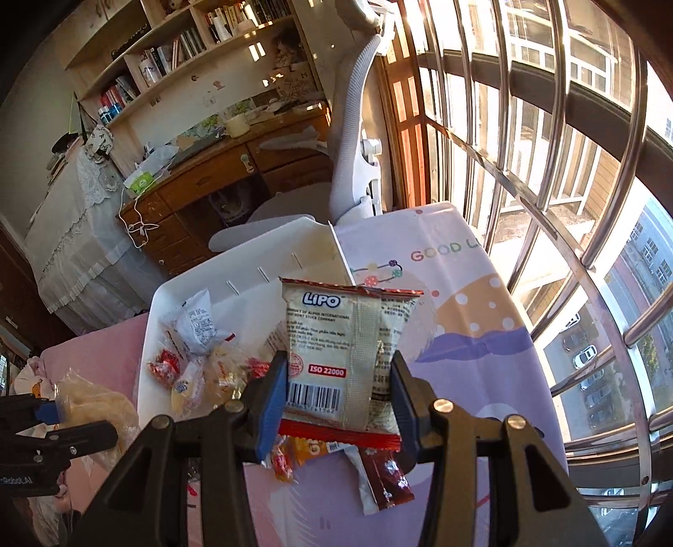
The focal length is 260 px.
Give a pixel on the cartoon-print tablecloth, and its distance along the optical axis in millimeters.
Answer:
[462, 302], 306 millimeters

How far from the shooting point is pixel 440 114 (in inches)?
20.04

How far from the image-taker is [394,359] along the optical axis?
4.11 inches

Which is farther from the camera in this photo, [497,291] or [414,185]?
[414,185]

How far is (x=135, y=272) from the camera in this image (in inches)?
45.67

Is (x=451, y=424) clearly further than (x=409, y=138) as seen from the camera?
No

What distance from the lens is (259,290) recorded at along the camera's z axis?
0.41m

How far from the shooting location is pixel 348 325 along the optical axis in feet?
0.35

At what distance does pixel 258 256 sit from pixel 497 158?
441mm

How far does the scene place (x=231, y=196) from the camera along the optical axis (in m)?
1.41

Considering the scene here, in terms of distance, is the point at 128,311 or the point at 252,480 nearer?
the point at 252,480

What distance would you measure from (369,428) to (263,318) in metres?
0.30

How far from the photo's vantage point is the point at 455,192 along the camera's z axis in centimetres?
63.2

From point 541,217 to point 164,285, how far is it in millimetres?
601

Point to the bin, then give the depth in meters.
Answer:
(278, 252), 0.376 meters

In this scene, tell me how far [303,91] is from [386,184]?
2.352 feet

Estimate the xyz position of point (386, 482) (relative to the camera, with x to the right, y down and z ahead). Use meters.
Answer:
(0.048, 0.190, 0.198)

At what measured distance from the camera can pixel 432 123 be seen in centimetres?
54.8

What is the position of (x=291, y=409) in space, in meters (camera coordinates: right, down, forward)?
(-0.020, 0.053, 0.104)
